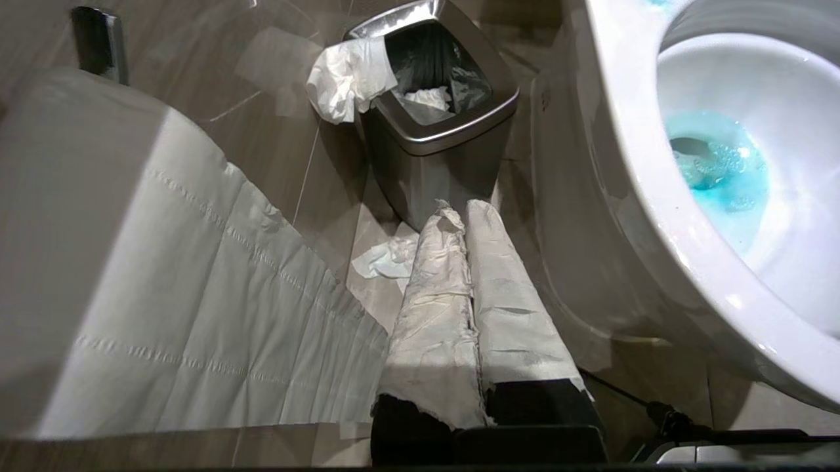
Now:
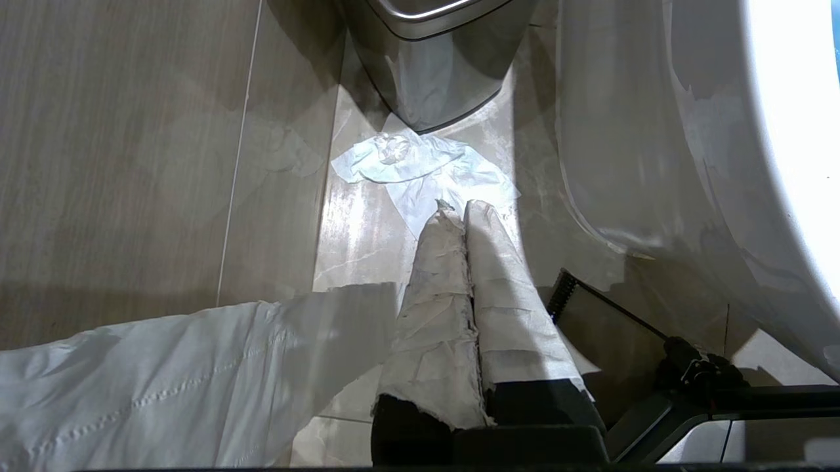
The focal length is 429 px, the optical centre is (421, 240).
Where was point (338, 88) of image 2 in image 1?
[361, 205]
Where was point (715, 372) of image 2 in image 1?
[688, 422]
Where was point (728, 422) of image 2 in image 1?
[693, 448]
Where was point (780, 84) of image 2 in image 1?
[636, 161]
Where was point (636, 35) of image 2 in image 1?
[578, 156]
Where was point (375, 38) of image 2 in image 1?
[391, 165]
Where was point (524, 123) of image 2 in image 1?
[510, 231]
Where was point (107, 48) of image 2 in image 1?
[240, 147]
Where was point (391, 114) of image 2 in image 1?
[402, 222]
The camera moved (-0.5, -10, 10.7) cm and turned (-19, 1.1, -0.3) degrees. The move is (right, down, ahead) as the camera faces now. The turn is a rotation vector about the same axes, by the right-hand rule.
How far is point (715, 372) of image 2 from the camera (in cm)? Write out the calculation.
In image 1: (688, 422)
Lens distortion: small
Corrected for the turn = (688, 422) rotated by (19, -1.1, 0.3) degrees = (656, 270)
Disparity in y = 270 - 372 = -102 px
Pixels from centre = 270 - 240 = 30 px
Depth = (focal length × move down - pixels from centre × move ahead) / disparity = (429 × (-10) - 30 × 10.7) / (-102) = (-4290 - 321) / (-102) = -4611 / (-102) = 45.2 cm
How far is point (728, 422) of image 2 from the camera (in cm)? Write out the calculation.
In image 1: (693, 448)
Lens distortion: small
Corrected for the turn = (693, 448) rotated by (19, -1.1, 0.3) degrees = (656, 292)
Disparity in y = 292 - 422 = -130 px
Pixels from centre = 292 - 240 = 52 px
Depth = (focal length × move down - pixels from centre × move ahead) / disparity = (429 × (-10) - 52 × 10.7) / (-130) = (-4290 - 556.4) / (-130) = -4846.4 / (-130) = 37.3 cm
